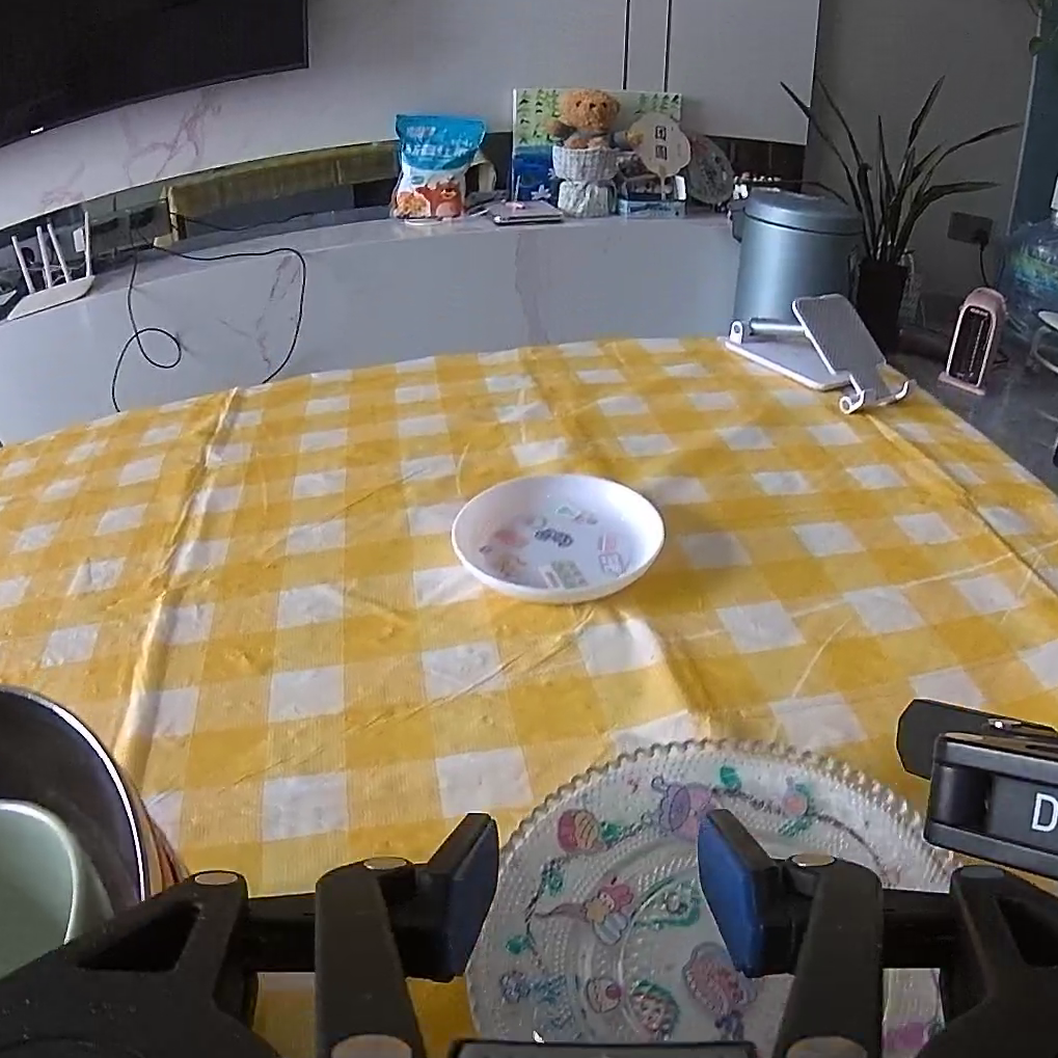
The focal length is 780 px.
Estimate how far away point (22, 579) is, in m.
0.340
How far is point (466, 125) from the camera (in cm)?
137.5
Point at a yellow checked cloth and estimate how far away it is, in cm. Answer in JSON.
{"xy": [232, 577], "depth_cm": 34.3}
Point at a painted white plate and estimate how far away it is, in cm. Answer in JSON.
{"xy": [548, 540], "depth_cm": 36.4}
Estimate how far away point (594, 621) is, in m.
0.327
